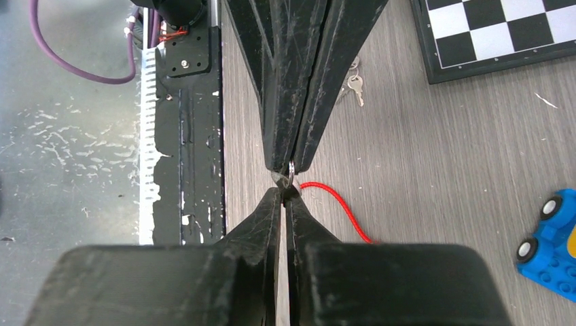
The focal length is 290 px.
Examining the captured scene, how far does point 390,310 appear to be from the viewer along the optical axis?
3.0cm

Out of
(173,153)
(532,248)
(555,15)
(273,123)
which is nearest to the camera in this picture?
(273,123)

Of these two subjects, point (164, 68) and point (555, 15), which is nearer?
point (555, 15)

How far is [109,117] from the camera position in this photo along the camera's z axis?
44.5 centimetres

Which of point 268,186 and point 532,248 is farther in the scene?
point 268,186

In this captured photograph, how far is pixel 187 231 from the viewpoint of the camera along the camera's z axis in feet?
1.280

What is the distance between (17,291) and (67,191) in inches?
6.64

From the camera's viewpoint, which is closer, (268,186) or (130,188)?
(268,186)

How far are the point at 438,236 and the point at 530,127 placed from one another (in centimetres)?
15.2

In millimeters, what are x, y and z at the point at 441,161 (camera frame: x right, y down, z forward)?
(169, -2, 327)

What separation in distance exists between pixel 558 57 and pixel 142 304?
0.409 meters

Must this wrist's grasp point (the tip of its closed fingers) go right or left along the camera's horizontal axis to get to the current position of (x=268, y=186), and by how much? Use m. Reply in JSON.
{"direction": "left", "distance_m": 0.024}

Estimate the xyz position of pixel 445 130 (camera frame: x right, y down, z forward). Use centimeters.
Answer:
(17.7, -3.8, 33.0)

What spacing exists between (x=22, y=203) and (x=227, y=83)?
0.386 m

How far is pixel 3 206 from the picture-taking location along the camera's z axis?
473 millimetres

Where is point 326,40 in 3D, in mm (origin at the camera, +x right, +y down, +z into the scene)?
(10, -34, 81)

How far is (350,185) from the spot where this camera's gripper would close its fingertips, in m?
0.213

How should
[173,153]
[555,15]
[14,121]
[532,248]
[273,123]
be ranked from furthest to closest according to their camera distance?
[14,121] > [173,153] > [555,15] > [532,248] > [273,123]

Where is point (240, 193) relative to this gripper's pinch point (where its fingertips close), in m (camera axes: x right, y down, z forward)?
(-0.061, 0.021, 0.232)

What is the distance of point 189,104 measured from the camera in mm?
415

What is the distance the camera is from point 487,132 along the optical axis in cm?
31.9

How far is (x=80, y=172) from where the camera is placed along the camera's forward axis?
0.445 metres

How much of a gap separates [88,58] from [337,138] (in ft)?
1.397

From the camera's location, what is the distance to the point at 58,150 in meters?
0.461

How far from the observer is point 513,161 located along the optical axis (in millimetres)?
310

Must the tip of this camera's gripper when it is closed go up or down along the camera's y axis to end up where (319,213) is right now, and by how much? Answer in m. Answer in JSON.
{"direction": "down", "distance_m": 0.043}

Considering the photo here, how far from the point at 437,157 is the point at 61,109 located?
1.840 ft
